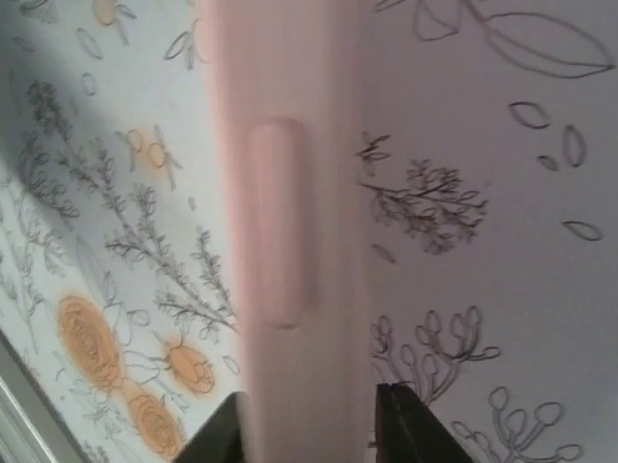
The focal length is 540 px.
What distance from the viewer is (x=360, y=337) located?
0.122 metres

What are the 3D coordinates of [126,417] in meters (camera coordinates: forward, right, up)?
(0.202, -0.069, -0.070)

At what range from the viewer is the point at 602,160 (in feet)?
0.276

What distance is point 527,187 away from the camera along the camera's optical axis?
0.301 feet

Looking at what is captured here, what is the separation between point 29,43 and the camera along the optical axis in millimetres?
164

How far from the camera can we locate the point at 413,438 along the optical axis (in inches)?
2.85

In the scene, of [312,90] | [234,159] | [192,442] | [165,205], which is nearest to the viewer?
[192,442]

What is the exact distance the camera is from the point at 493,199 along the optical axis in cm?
9.6

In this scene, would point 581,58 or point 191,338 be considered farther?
point 191,338

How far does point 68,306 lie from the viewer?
0.201 m

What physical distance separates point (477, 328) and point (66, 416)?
19.8 centimetres

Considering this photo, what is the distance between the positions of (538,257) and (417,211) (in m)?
0.024

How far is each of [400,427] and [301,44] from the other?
66 millimetres

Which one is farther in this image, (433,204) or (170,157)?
(170,157)

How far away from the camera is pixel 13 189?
0.650 feet

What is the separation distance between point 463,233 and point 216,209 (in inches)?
2.56

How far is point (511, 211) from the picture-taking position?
0.095 metres

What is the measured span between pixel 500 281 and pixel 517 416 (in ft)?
0.095

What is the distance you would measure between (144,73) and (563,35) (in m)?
0.100

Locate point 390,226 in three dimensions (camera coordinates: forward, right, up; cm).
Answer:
(11.0, 1.7, 0.1)

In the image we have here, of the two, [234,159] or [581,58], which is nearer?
[581,58]

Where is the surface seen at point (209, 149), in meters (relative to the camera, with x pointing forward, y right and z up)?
(0.133, -0.025, 0.020)

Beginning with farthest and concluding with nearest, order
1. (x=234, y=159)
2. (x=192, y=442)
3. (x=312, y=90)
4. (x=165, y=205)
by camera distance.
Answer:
(x=165, y=205) → (x=234, y=159) → (x=312, y=90) → (x=192, y=442)
